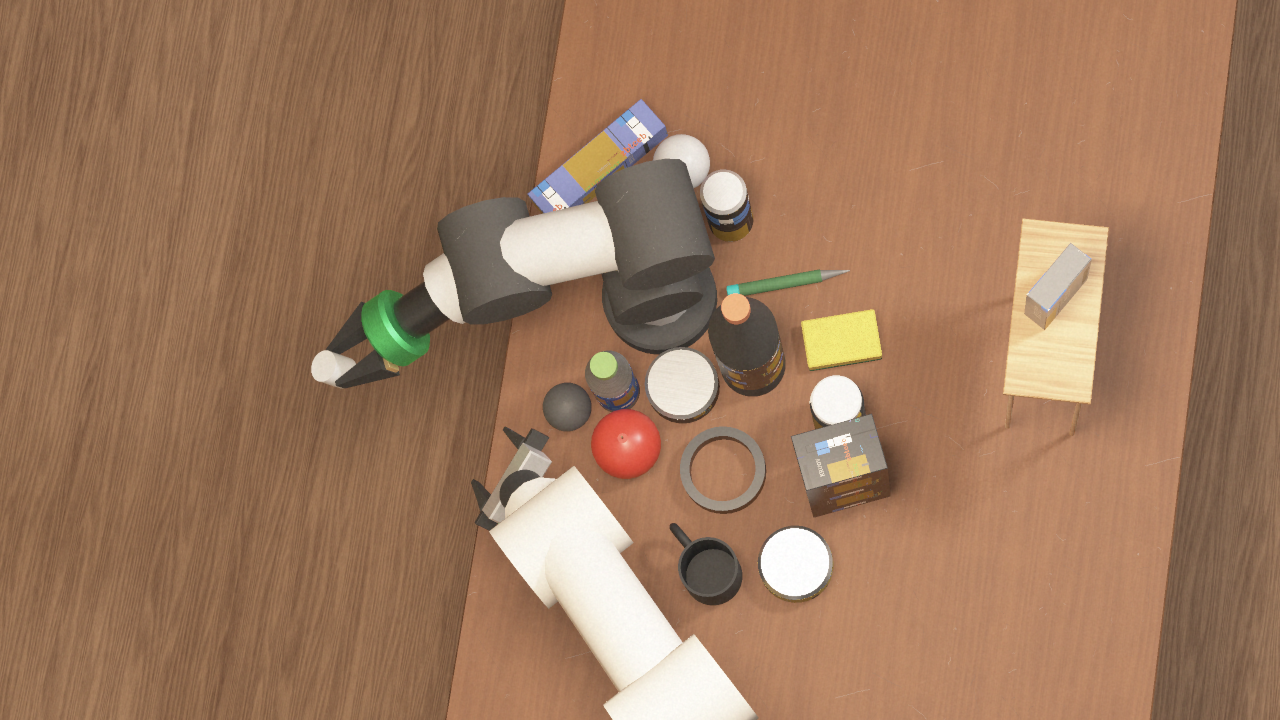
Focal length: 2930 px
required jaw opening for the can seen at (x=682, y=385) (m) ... 0.08
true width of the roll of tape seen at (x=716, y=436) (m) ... 0.10
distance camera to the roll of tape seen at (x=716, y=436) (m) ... 3.37
